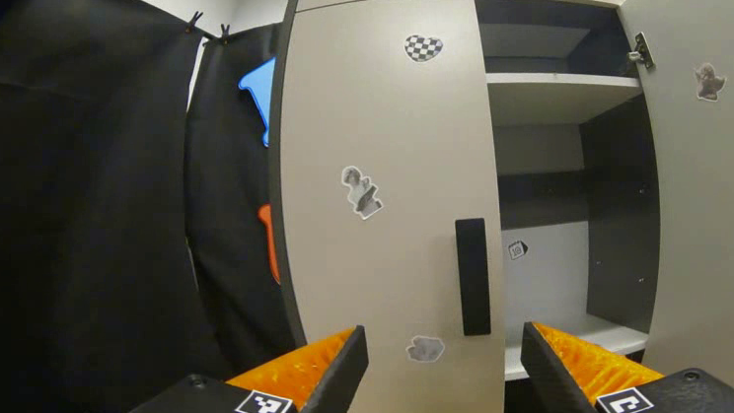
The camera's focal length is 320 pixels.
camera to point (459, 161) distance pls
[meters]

0.327 m

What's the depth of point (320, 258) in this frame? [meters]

0.368 m

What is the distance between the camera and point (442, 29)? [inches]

12.8 in

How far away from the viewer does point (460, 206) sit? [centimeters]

32.9 cm

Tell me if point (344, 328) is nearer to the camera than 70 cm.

yes

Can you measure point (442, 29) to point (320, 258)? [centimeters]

35.0 cm

